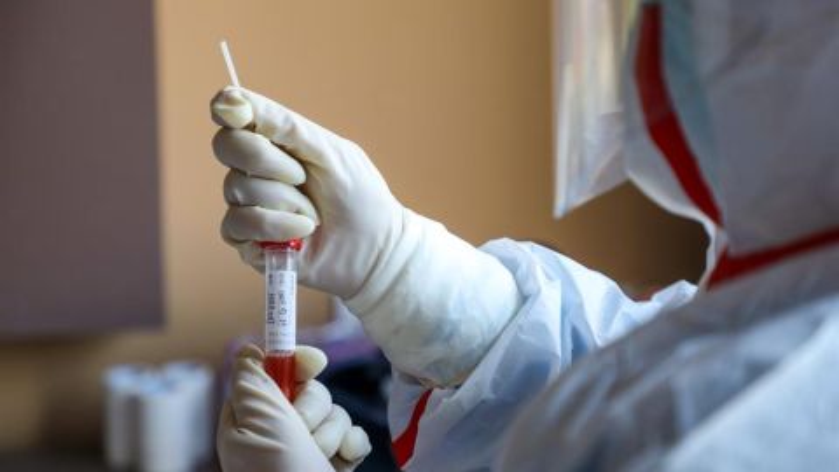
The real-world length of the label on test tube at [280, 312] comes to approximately 0.042 meters.
